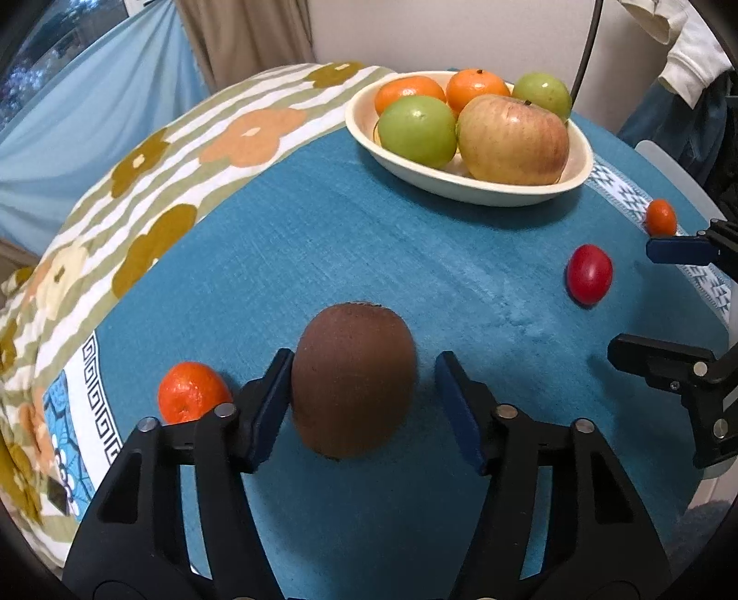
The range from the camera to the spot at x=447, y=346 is 129mm.
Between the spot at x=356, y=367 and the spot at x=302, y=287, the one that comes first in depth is the spot at x=356, y=367.
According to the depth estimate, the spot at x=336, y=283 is 152mm from the camera.
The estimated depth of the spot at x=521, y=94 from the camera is 163mm.
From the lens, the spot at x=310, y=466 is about 106mm away.
